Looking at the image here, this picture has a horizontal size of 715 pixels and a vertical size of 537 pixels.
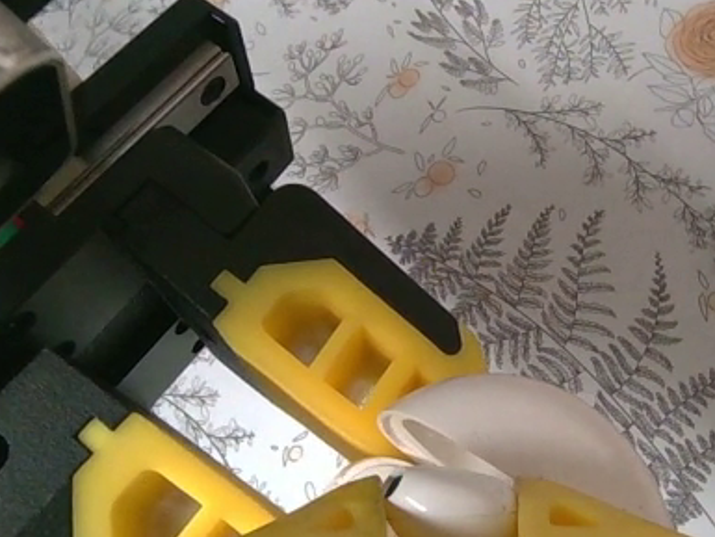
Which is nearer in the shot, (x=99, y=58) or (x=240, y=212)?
(x=240, y=212)

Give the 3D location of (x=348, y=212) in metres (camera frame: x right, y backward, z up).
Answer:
(-0.004, -0.325, 0.025)

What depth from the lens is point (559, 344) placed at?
26.2cm

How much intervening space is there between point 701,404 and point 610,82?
0.14m

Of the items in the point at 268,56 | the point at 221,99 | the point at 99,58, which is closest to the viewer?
the point at 221,99

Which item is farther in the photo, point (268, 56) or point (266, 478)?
point (268, 56)

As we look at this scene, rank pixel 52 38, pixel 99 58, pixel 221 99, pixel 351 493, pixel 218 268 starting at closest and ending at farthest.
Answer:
1. pixel 351 493
2. pixel 218 268
3. pixel 221 99
4. pixel 99 58
5. pixel 52 38

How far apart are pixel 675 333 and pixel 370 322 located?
172 millimetres

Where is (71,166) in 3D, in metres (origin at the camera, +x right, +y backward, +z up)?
(-0.044, -0.117, 0.016)

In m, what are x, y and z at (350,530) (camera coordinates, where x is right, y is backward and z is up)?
(-0.001, -0.079, -0.028)

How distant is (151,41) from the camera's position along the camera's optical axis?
12.5cm

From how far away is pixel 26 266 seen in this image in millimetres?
108

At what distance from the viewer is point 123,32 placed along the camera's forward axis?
44.7 centimetres

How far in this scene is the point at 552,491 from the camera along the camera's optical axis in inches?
3.35

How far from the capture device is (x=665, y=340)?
9.70 inches

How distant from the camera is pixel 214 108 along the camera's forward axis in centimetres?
13.4

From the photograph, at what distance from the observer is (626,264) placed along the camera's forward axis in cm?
26.3

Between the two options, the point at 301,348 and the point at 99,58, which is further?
the point at 99,58

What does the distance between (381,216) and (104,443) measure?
224 millimetres

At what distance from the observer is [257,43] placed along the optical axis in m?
0.40

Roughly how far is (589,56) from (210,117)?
0.721 ft

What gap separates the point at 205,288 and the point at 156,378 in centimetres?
5.3

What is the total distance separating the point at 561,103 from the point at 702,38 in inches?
2.53
